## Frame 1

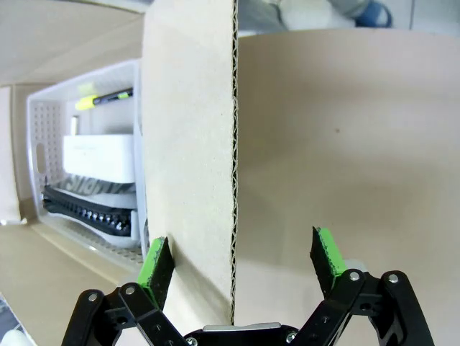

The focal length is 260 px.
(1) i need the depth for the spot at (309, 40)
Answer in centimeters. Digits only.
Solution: 21.6
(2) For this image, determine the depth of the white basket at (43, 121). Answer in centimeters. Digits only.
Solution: 39.2
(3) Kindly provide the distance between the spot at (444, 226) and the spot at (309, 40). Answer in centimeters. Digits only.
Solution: 21.7
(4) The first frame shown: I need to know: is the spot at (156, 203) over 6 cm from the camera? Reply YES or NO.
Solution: YES
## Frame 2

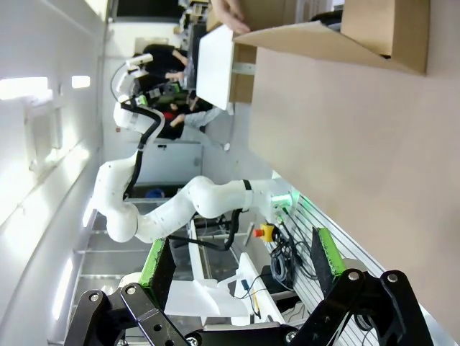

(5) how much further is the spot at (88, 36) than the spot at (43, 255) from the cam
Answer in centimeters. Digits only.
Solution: 121.2
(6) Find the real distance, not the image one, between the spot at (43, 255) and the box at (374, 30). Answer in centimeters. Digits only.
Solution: 310.0
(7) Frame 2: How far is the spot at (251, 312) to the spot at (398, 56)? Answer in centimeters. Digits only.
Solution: 109.8
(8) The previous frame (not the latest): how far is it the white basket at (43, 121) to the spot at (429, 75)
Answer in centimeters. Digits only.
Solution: 56.8
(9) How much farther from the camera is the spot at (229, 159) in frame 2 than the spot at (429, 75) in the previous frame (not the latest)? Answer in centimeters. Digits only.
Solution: 382.4
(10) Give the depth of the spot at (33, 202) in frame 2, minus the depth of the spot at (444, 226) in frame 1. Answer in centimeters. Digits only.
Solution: 185.1
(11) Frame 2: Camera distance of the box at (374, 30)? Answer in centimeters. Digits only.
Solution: 30.2
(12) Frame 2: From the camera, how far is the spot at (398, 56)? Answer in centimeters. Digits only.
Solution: 29.9
